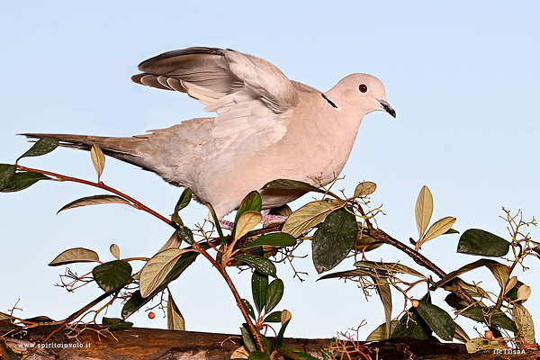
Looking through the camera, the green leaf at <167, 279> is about 58.4 cm away.
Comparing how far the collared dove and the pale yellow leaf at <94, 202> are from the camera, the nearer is the pale yellow leaf.
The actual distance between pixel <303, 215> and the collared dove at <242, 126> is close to 15.8 cm.
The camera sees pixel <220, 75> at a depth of 71.8 cm.
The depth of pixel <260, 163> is 71.9 cm.
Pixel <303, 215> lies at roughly 60.1 cm from the camera.
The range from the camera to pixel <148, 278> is 55.9 cm.
